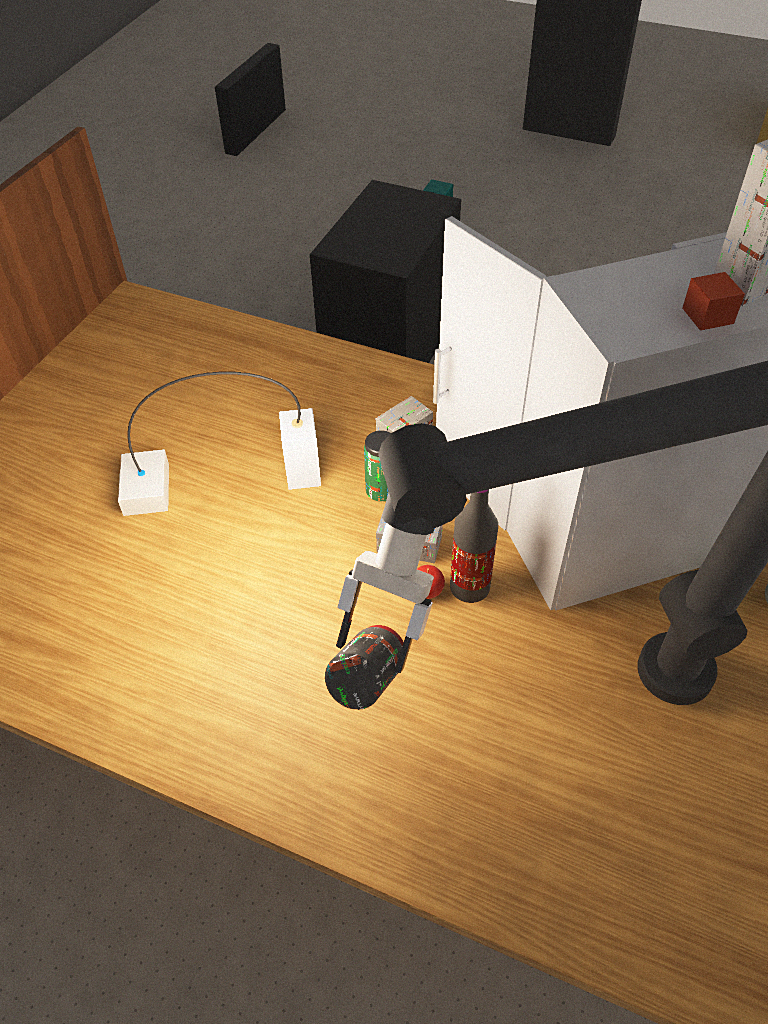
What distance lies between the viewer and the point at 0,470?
1885mm

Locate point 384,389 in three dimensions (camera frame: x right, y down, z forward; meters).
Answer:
(0.001, -0.280, 2.033)

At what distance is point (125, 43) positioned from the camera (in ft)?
16.484

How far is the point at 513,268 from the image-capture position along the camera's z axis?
1344mm

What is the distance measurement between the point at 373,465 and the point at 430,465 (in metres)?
0.579

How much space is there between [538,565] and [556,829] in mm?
473

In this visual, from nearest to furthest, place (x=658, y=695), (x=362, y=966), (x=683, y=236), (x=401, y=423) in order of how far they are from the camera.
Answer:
(x=658, y=695), (x=401, y=423), (x=362, y=966), (x=683, y=236)

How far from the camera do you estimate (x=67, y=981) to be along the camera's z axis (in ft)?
6.324

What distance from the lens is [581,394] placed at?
128.7 cm

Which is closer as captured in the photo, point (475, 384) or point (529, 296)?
point (529, 296)

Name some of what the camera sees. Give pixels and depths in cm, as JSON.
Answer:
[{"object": "bottle", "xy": [473, 549], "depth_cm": 152.9}, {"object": "cube", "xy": [713, 301], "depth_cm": 119.1}]

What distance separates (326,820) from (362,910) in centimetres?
75.1

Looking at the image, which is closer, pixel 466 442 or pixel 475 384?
pixel 466 442

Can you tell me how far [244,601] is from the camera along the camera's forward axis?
1.661 m

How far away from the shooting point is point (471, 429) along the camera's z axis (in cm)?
166.9

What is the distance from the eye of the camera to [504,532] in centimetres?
175.9

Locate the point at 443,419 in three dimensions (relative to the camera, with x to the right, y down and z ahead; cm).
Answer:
(11.6, -18.1, 173.3)

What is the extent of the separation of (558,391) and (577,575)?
370mm
